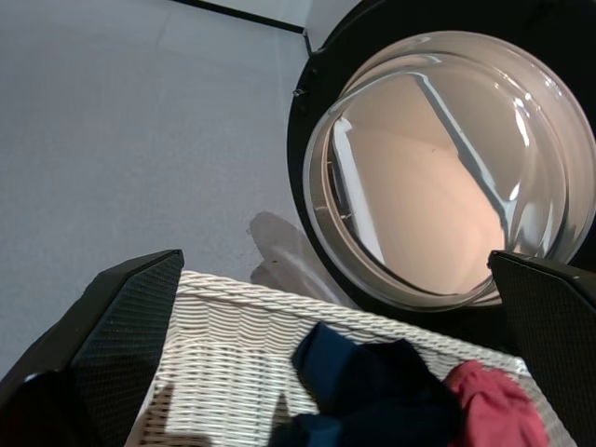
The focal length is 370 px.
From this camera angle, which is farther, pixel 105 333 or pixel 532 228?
pixel 532 228

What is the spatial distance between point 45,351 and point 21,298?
602mm

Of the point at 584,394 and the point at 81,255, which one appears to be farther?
the point at 81,255

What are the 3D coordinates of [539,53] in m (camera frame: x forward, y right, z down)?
(0.263, 0.180, -0.128)

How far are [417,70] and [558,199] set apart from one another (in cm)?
15.7

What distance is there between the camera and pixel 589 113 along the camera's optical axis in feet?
0.827

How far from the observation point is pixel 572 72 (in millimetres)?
253

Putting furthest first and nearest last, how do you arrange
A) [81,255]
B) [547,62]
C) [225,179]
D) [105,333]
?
[225,179] → [81,255] → [547,62] → [105,333]

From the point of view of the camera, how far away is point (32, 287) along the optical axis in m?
0.553

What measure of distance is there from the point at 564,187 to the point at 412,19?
19.2 centimetres

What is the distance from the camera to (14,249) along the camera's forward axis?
0.584m

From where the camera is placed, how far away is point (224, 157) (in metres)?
0.901

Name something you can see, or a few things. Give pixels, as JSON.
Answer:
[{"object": "round glass door", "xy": [446, 168]}]

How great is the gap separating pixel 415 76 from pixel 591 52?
0.123 m

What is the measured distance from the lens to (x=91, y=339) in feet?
0.221

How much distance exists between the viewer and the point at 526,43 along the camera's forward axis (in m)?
0.266

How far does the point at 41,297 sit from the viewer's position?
54.7 centimetres

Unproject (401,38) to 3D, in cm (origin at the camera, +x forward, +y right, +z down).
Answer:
(33.4, 10.0, -17.5)
